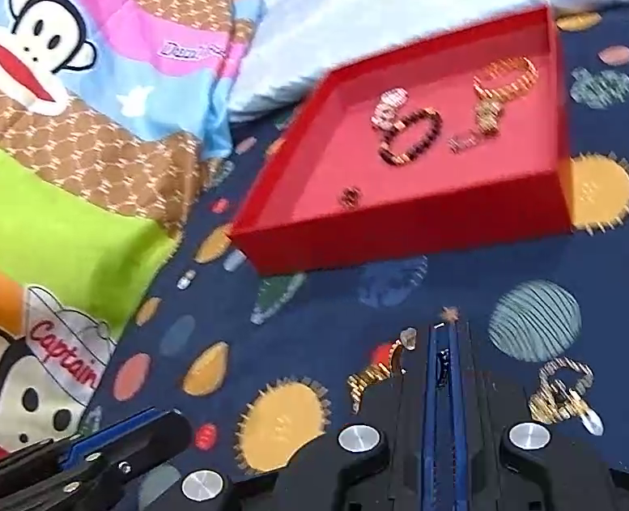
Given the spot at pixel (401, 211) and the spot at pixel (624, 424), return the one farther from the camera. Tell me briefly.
The spot at pixel (401, 211).
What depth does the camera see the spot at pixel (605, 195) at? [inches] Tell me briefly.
Somewhere near 10.4 inches.
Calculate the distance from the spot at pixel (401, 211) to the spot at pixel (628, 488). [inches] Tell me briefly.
9.3 inches or so.
